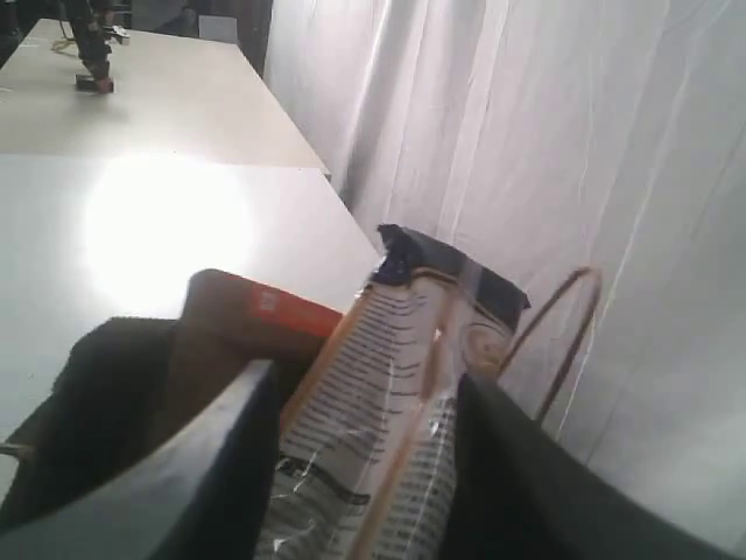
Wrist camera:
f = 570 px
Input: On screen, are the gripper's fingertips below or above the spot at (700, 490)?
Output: The gripper's fingertips appear above the spot at (700, 490) in the photo.
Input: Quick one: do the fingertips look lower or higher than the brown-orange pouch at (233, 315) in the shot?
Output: The fingertips are lower in the shot.
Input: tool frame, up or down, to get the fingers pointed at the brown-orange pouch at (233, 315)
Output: Go down.
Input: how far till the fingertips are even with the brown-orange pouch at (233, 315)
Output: Around 11.1 centimeters forward.
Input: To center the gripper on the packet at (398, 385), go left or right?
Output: Right, judging by the image.
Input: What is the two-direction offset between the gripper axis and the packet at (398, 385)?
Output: Shift 1.3 centimeters right and 6.1 centimeters down.
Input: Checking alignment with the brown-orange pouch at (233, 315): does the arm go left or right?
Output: Left, judging by the image.
